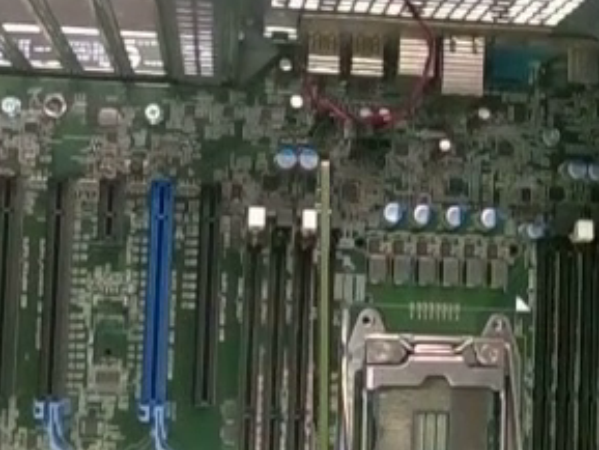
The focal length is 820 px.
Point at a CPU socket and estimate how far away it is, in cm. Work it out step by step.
Location: (430, 424)
Opposite edges: (340, 433), (519, 433)
Span in the image = 519 - 340 = 179 px
Actual span ≈ 7.7 cm
Distance = focal length * actual span / span in the image = 820 * 7.7 / 179 = 35.3 cm
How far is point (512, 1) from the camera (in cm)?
29.3
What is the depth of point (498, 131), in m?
0.352
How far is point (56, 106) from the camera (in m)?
0.338
